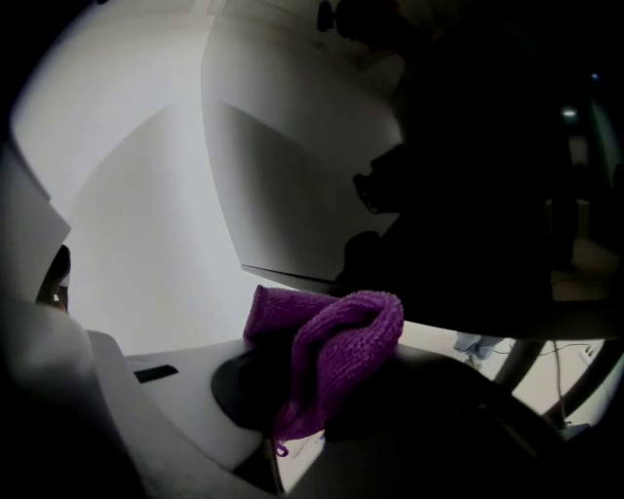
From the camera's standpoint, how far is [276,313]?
89 mm

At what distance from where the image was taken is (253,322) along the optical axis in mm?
90

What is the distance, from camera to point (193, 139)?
312mm
